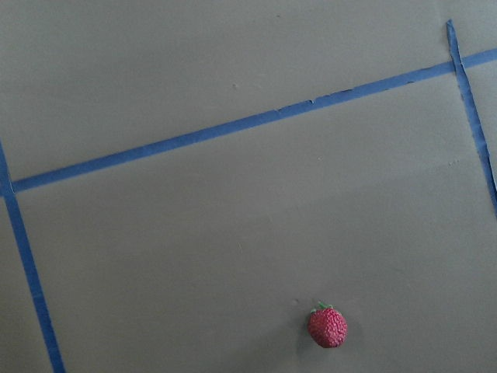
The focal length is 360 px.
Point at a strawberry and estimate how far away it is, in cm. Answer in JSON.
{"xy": [327, 326], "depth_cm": 28.4}
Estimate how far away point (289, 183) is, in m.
0.31
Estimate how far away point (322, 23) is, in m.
0.31
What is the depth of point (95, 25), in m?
0.31
